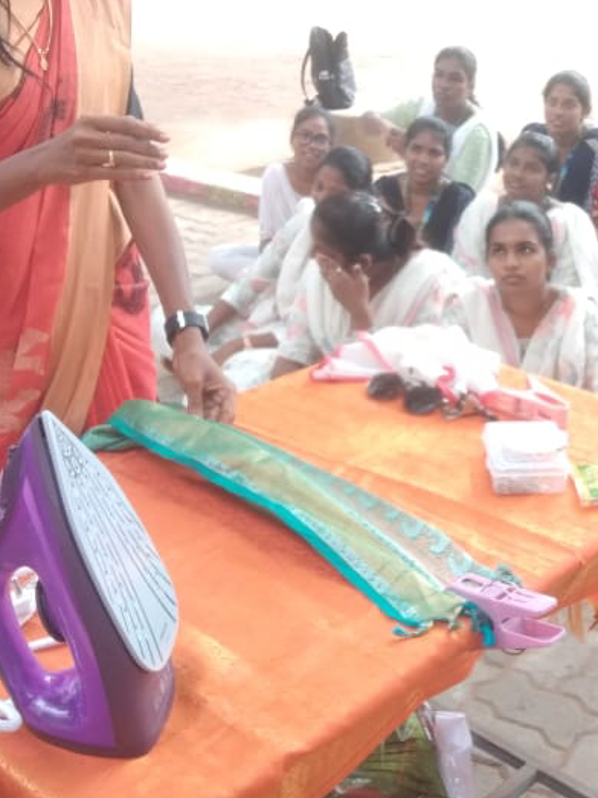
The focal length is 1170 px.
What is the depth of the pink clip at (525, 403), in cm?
186.9
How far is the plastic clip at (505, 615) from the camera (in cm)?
133.9
